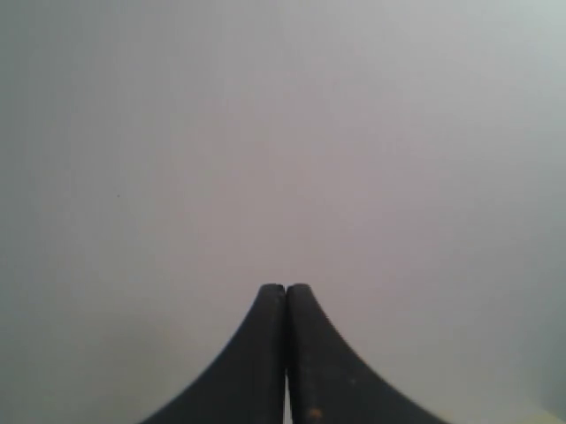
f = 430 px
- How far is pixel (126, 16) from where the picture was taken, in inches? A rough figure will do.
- 26 inches
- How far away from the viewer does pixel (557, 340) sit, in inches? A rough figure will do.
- 28 inches
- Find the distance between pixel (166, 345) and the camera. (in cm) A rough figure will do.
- 67 centimetres
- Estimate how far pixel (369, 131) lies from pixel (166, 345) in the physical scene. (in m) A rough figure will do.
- 0.45 metres
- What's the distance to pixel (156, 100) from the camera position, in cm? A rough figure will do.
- 65 centimetres
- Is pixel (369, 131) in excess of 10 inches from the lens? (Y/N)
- Y
